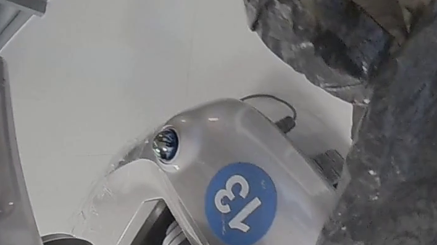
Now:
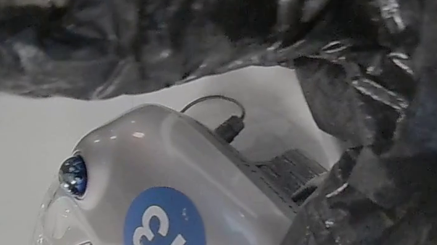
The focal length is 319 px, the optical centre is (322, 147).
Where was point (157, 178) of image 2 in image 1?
[241, 155]
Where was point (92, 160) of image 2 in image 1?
[183, 135]
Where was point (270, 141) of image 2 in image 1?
[313, 140]
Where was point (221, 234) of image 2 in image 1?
[284, 203]
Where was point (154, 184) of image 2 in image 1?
[239, 159]
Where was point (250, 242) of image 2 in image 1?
[304, 212]
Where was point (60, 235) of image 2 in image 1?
[127, 191]
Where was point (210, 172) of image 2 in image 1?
[282, 157]
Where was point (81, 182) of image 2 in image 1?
[171, 150]
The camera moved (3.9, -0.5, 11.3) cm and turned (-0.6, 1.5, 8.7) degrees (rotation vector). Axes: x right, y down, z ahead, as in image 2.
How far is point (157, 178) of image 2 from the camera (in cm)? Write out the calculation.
Match in image 1: (241, 155)
Lens distortion: too large to triangulate
Depth ≈ 25.5 cm
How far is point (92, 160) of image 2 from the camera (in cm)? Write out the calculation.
Match in image 1: (183, 135)
Lens distortion: too large to triangulate
Depth ≈ 27.7 cm
